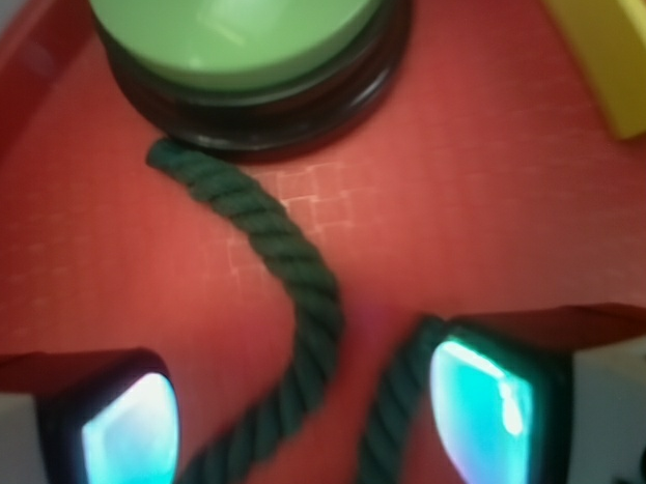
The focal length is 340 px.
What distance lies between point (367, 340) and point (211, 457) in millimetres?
54

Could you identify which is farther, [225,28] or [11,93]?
[11,93]

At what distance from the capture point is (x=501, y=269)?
94 millimetres

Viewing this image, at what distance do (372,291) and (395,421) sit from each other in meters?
0.034

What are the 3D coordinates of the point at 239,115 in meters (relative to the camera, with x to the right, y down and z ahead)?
(-0.020, -0.030, 0.081)

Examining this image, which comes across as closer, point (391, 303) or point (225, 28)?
point (225, 28)

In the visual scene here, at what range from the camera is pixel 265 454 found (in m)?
0.088

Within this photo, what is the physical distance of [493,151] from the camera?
0.318 ft

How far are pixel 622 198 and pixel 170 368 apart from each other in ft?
0.455

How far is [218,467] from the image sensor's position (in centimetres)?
8.8

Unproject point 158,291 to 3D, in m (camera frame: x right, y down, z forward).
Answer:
(-0.047, 0.014, 0.094)

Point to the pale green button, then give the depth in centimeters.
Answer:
(235, 36), 6.6 centimeters

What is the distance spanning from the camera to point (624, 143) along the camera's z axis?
0.097 meters

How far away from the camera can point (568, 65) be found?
9.9cm

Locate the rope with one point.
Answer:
(302, 294)

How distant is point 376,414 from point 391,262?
0.041 meters

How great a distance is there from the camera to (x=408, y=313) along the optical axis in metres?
0.093

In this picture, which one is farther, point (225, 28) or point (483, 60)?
point (483, 60)

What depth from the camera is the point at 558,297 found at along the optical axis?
0.093 m
